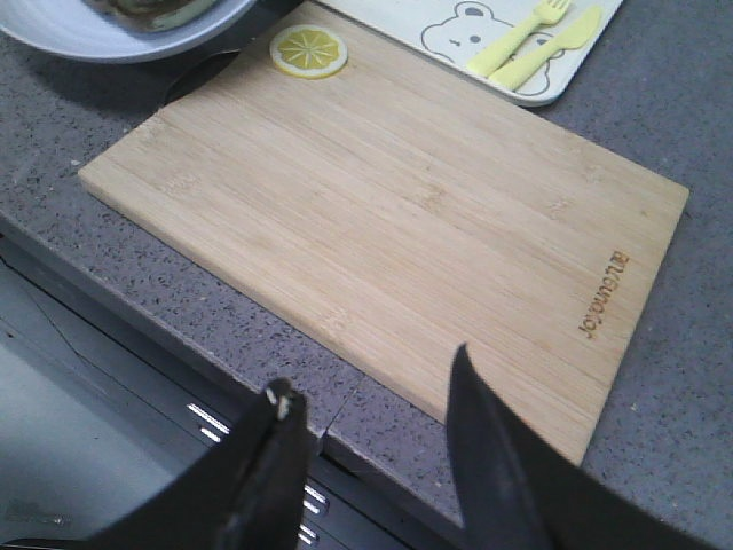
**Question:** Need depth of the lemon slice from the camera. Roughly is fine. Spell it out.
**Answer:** seventeen inches

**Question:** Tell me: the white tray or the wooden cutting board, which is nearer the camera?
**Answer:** the wooden cutting board

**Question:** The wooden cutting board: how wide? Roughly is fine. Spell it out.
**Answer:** thirteen inches

